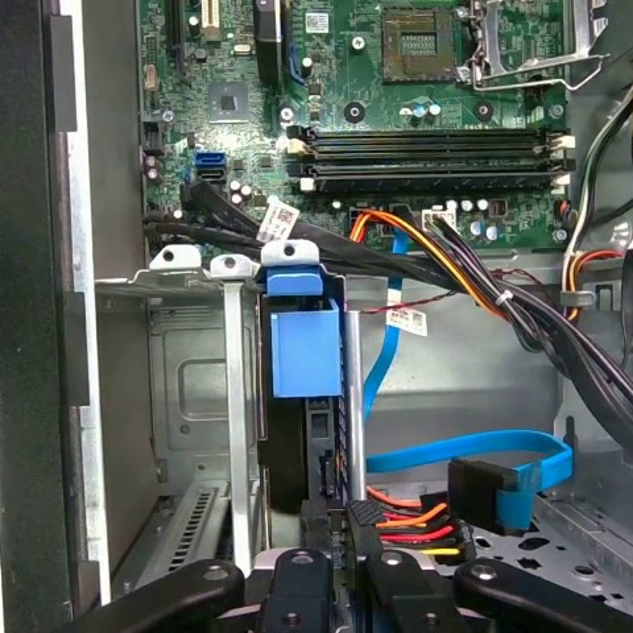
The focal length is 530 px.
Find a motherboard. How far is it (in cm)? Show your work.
Location: (335, 108)
Opposite edges: (143, 125), (565, 125)
Apparent size = 565 - 143 = 422 px
Real size ~ 24.3 cm
Distance = focal length * real size / apparent size = 530 * 24.3 / 422 = 30.5 cm
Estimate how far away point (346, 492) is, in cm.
17.0
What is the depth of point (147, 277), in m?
0.16
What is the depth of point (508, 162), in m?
0.30
